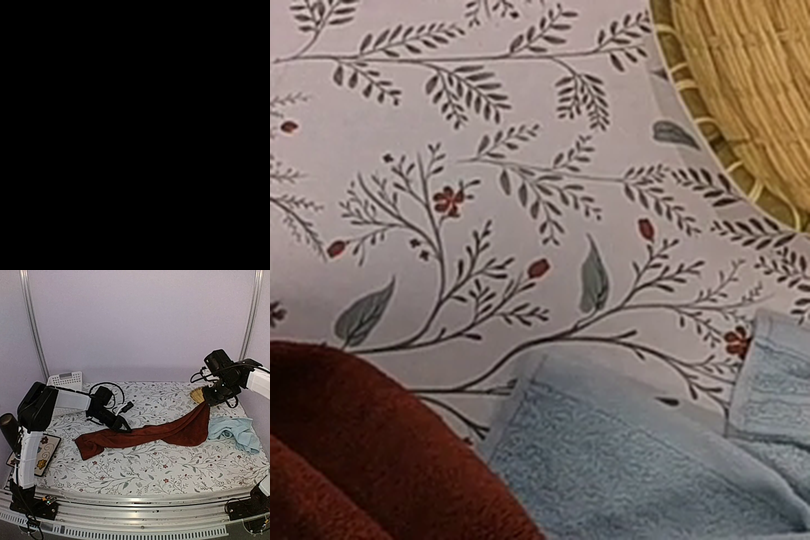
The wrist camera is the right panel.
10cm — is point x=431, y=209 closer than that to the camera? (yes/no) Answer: no
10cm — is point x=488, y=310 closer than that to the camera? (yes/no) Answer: no
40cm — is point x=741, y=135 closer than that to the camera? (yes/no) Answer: yes
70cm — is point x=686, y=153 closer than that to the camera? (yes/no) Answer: yes
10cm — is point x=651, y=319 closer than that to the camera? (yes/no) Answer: no
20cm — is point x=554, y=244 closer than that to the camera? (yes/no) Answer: no
